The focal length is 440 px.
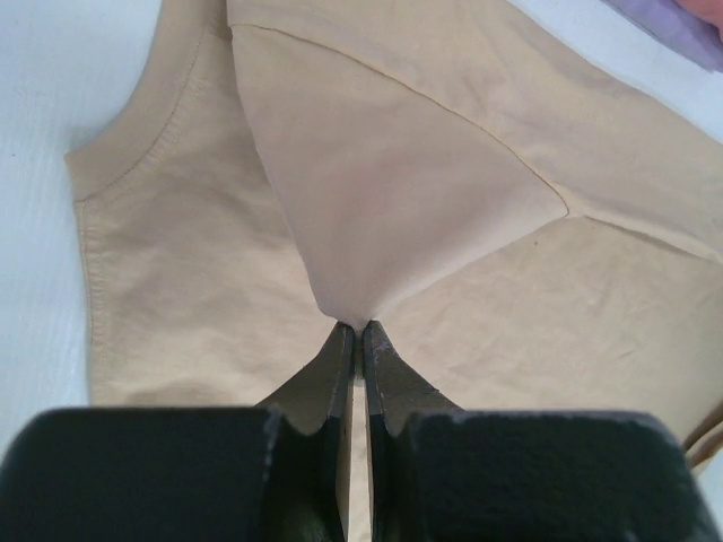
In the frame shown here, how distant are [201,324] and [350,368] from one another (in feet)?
0.647

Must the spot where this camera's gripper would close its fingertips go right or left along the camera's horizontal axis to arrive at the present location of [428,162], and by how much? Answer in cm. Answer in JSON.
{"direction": "right", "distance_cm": 4.2}

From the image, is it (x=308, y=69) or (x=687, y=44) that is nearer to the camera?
(x=308, y=69)

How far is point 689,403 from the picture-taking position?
1.435ft

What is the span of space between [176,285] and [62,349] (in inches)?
2.93

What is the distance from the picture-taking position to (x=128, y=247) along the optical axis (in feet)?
0.805

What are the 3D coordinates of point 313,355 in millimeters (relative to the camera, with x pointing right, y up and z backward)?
(-33, -51, -300)

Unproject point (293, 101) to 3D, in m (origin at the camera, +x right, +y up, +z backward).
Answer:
(-0.039, 0.100, -0.247)

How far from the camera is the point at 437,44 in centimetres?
27.0

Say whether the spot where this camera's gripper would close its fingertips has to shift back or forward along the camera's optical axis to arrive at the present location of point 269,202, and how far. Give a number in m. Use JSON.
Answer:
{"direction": "forward", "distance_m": 0.115}

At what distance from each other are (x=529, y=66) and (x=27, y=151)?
11.81 inches

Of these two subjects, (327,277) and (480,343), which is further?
(480,343)

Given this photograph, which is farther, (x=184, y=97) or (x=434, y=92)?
(x=434, y=92)

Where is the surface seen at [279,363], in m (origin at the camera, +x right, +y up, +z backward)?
(-0.055, -0.056, -0.294)

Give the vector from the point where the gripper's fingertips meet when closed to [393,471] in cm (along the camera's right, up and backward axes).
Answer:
(0.5, -0.4, 10.2)

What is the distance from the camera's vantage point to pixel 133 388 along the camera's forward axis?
10.62 inches

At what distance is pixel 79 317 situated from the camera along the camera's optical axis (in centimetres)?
25.1

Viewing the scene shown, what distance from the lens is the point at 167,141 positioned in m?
0.238

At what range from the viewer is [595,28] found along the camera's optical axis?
1.001 feet

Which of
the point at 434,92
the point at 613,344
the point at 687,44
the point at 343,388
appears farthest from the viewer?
the point at 613,344

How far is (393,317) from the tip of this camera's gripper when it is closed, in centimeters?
16.4

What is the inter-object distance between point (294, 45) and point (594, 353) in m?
0.340

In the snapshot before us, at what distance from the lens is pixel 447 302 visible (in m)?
0.322

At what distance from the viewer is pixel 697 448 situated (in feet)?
1.513

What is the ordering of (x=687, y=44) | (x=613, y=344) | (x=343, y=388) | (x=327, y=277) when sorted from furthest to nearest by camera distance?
(x=613, y=344) → (x=687, y=44) → (x=327, y=277) → (x=343, y=388)

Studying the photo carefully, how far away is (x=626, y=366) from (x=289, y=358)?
309mm

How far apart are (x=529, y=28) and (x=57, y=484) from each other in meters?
0.340
